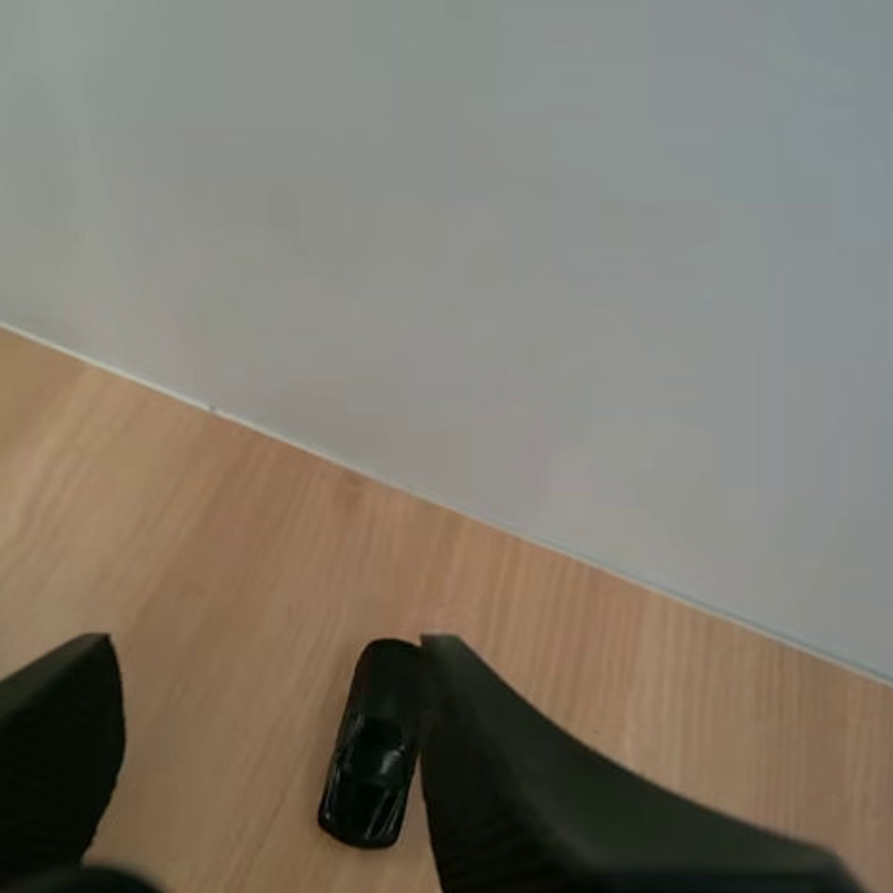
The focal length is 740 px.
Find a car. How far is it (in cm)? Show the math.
Position in the image: (373, 768)
Opposite edges: (352, 846), (403, 642)
Span in pixels = √((403 − 352)² + (846 − 642)²) = 210 px
Physical span ≈ 6.7 cm
Depth = focal length × physical span ÷ span in pixels = 740 × 6.7 ÷ 210 = 23.6 cm
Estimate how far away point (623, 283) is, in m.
0.20
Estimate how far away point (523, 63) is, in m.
0.17
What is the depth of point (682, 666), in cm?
28.7
